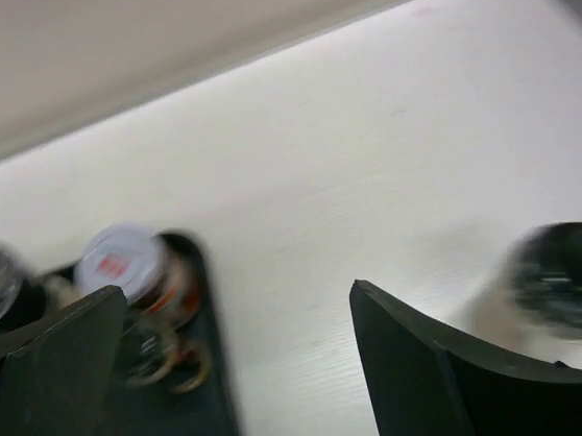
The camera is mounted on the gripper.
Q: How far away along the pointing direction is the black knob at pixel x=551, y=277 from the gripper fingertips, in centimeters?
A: approximately 3.2 cm
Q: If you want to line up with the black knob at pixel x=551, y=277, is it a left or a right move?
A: right
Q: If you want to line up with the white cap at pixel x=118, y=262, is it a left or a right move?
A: left
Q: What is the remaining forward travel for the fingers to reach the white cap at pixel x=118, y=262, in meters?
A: approximately 0.093 m
